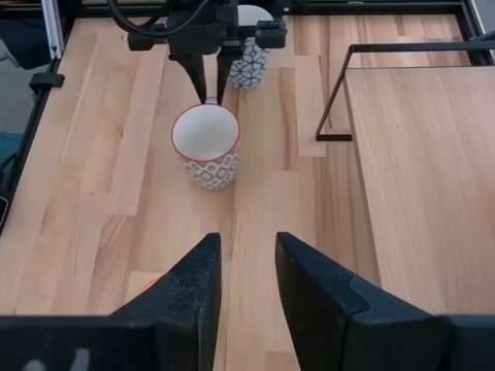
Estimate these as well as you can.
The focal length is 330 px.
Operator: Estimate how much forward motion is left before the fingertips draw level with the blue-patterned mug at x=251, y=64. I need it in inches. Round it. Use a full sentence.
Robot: Along the tool axis, the blue-patterned mug at x=251, y=64 sits beyond the tool tip by 17 inches.
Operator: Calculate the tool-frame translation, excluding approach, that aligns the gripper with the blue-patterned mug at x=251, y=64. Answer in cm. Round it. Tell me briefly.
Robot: You'd move 4 centimetres to the right and 5 centimetres up.
